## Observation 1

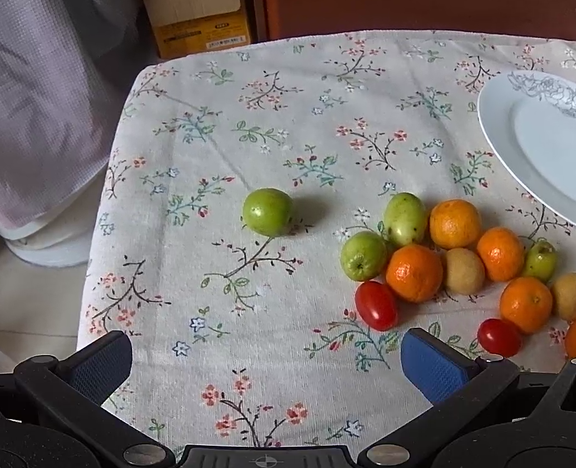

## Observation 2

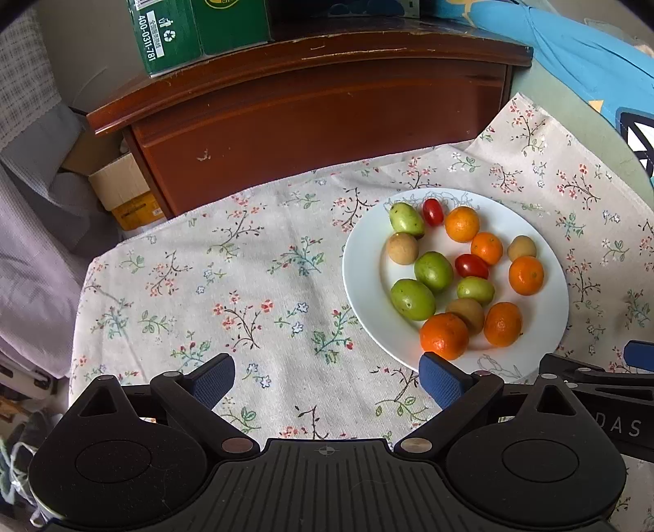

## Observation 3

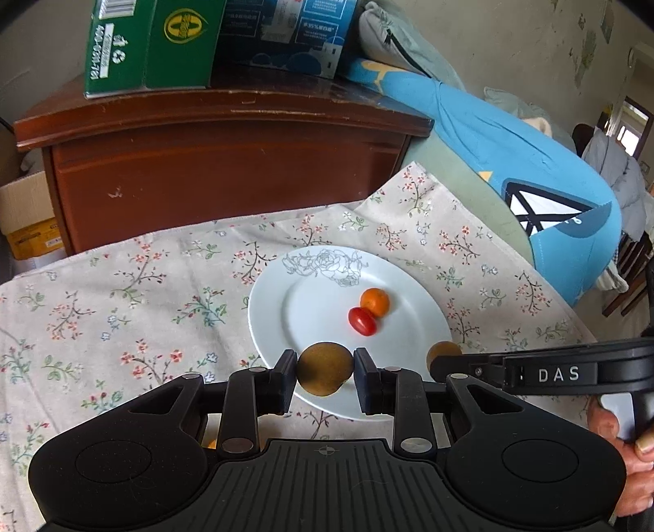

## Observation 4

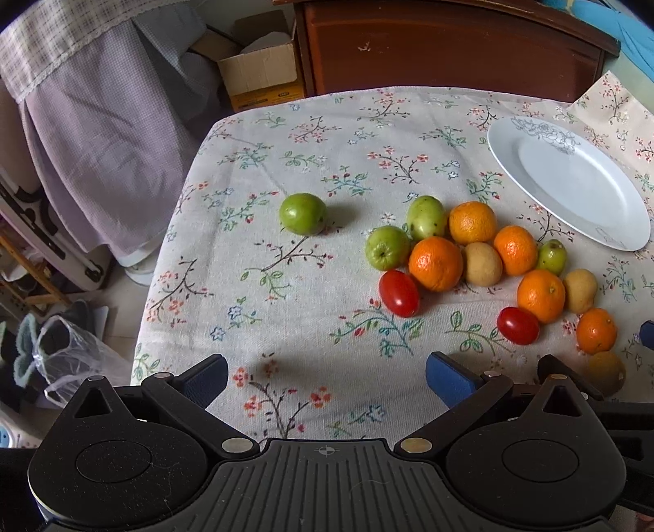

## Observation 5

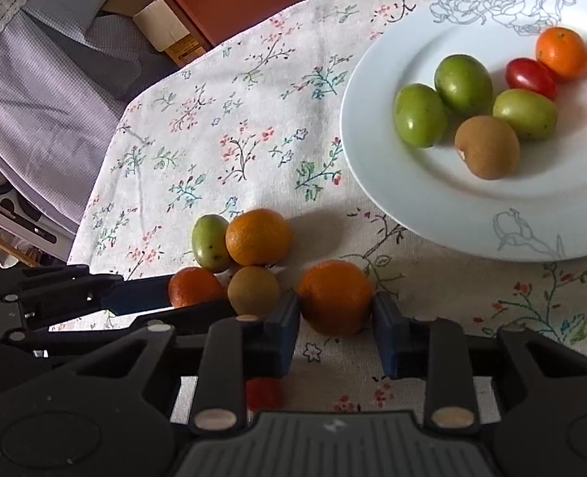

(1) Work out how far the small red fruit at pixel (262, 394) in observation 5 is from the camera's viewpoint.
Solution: 16.4 centimetres
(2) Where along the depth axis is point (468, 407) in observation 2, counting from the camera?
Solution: 7.5 centimetres
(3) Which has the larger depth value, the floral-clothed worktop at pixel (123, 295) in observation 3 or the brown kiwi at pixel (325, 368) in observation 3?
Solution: the floral-clothed worktop
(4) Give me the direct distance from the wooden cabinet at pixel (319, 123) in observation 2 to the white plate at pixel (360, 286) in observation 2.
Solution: 17.6 centimetres
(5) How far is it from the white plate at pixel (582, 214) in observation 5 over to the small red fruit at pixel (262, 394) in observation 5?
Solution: 15.1 centimetres
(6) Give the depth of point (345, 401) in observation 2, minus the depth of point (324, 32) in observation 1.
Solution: -18.5 centimetres
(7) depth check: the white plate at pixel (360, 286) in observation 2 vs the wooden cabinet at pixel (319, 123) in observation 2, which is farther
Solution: the wooden cabinet
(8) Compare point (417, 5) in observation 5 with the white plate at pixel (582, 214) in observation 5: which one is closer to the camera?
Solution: the white plate at pixel (582, 214) in observation 5
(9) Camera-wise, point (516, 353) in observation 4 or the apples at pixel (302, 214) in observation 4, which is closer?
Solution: point (516, 353) in observation 4
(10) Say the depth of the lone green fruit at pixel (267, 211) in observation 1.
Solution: 24.3 centimetres
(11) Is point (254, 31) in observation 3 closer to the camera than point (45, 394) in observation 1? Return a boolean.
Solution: false
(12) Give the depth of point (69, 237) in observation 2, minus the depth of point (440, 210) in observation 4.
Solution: 16.2 centimetres
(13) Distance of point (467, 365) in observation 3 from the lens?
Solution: 16.6 centimetres
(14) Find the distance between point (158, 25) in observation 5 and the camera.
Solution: 47.7 centimetres
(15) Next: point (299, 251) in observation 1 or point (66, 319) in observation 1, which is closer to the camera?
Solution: point (299, 251) in observation 1
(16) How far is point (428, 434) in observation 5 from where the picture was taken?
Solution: 5.5 centimetres
